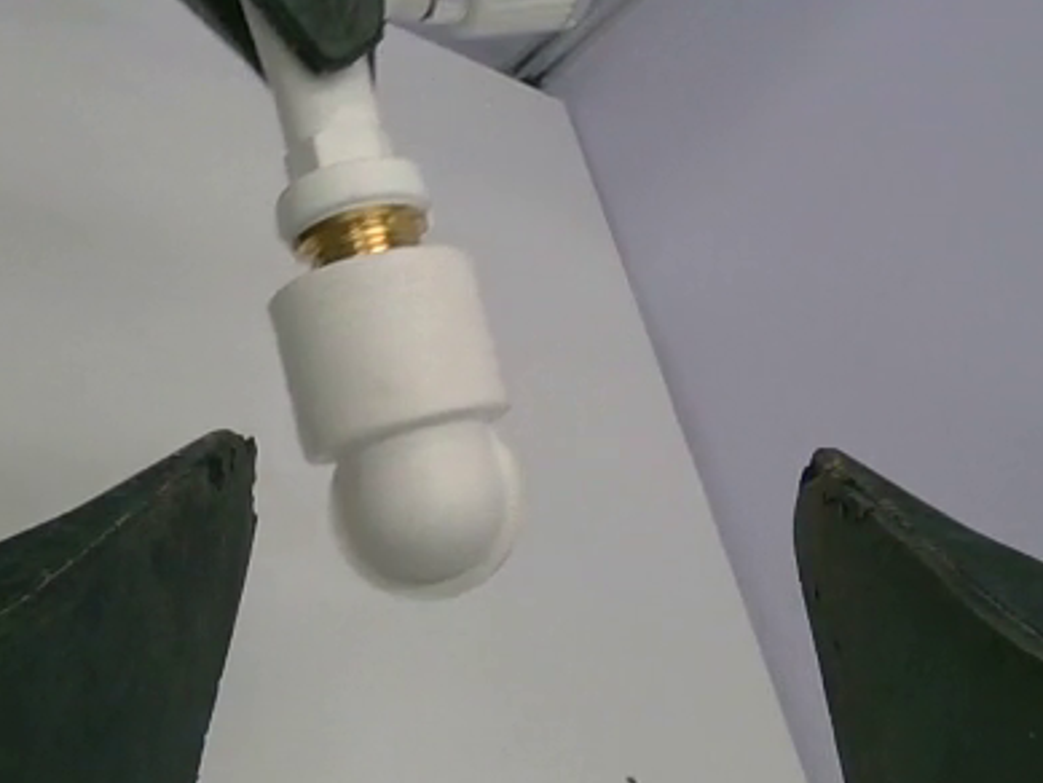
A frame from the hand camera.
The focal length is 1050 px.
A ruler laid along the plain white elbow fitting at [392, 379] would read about 5.8 cm.
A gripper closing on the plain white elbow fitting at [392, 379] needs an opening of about 3.5 cm.
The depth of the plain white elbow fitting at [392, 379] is 16.6 cm.
